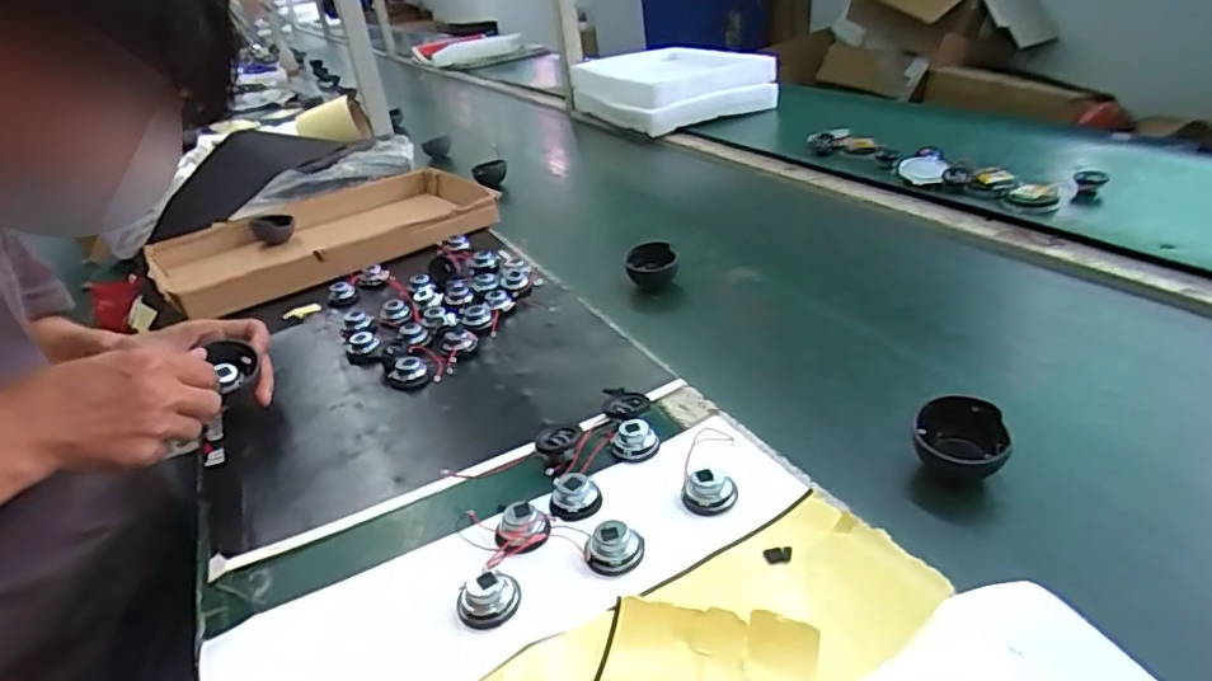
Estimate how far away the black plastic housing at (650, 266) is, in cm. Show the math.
Opposite edges: (624, 266), (677, 266)
Physical size: about 6.0 cm
Size in pixels = 677 - 624 = 53 px
Focal length: about 710 px
Distance from the camera = focal length * physical size / size in pixels = 710 * 6.0 / 53 = 80.4 cm
